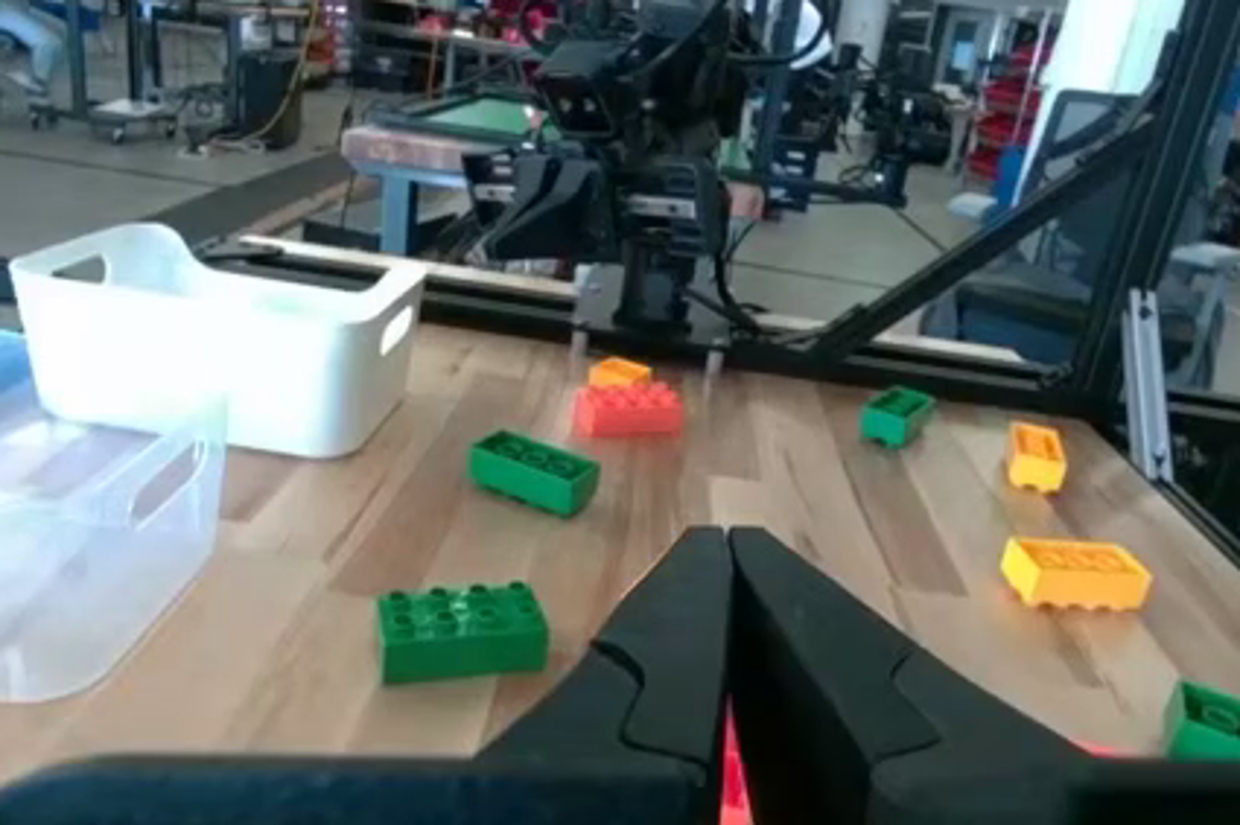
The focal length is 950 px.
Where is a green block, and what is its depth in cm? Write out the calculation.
Location: (456, 631)
Edge pixels: (379, 639), (548, 625)
Size in the image = √((548 - 379)² + (639 - 625)²) = 170 px
Actual size ≈ 6.4 cm
Distance from the camera = focal length · actual size / size in the image = 950 · 6.4 / 170 = 35.8 cm
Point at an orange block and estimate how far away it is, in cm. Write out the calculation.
Location: (1092, 575)
Edge pixels: (1001, 570), (1150, 578)
Size in the image = √((1150 - 1001)² + (578 - 570)²) = 149 px
Actual size ≈ 7.2 cm
Distance from the camera = focal length · actual size / size in the image = 950 · 7.2 / 149 = 45.9 cm
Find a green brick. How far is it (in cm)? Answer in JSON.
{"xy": [1221, 727], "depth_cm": 36.5}
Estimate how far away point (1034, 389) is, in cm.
75.0
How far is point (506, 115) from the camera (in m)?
2.094
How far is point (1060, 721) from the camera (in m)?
0.391
